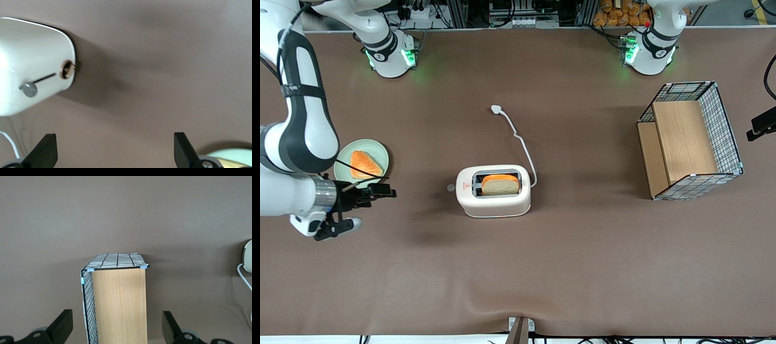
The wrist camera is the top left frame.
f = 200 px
How far does the toaster button located at <29, 90> sit from the gripper fingertips?
a. 19.8 centimeters
b. 30.0 centimeters
a

